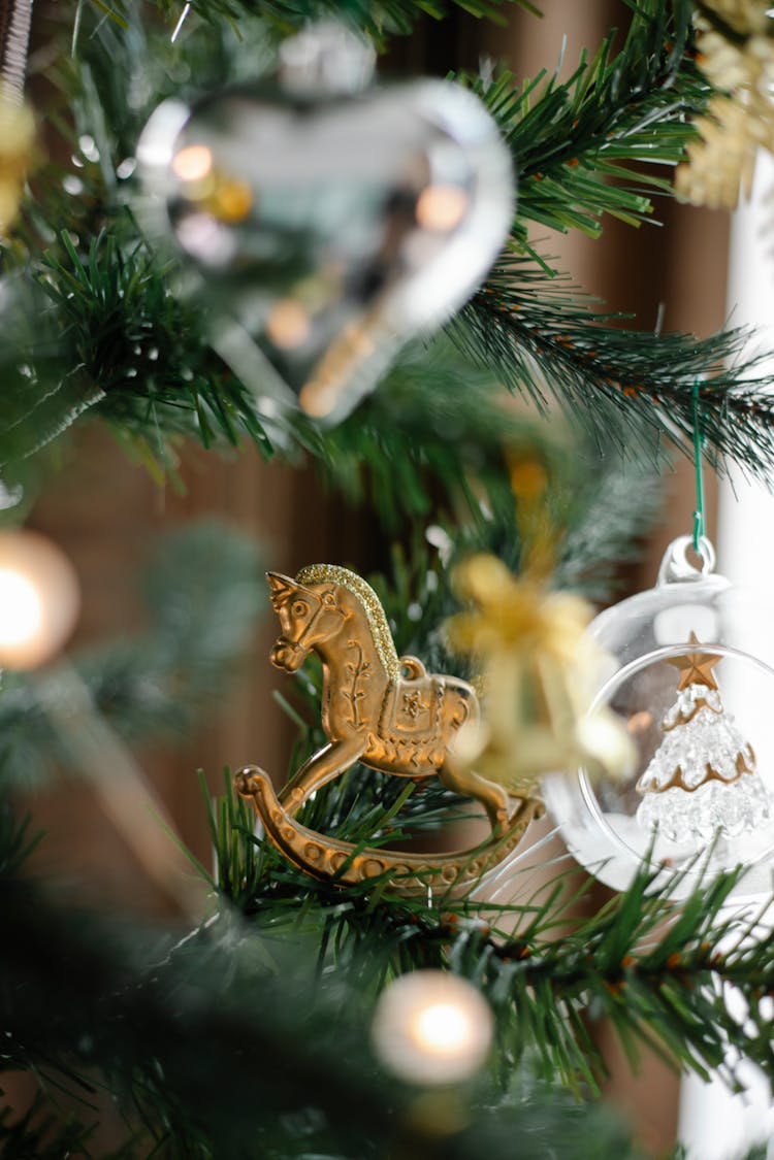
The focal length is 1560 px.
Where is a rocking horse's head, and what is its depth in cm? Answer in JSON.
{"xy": [301, 619], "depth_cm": 37.8}
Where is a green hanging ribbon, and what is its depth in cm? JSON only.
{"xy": [698, 467], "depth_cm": 39.8}
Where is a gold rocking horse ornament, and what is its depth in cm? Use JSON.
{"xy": [373, 735], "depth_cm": 38.0}
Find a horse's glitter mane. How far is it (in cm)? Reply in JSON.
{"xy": [368, 608], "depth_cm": 38.6}
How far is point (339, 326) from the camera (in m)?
0.31
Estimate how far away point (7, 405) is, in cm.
33.8
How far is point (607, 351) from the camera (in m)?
0.38
